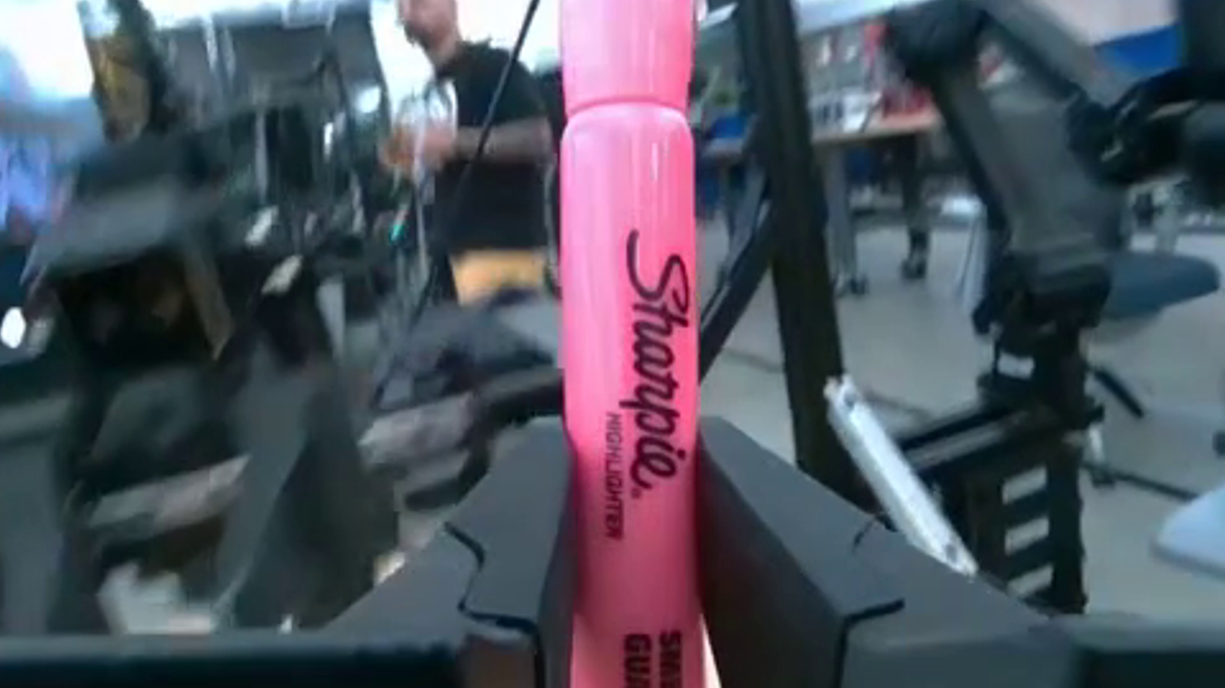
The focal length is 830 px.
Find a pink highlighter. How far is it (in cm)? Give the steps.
Pixel: (630, 274)
Edges: (560, 335), (696, 333)
Size in the image = sqrt((696 - 560)^2 + (335 - 333)^2) = 136 px
Physical size ≈ 1.6 cm
Distance from the camera = focal length * physical size / size in the image = 830 * 1.6 / 136 = 9.8 cm
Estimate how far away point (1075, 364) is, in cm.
68.8
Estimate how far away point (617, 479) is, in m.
0.093
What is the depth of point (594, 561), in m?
0.094
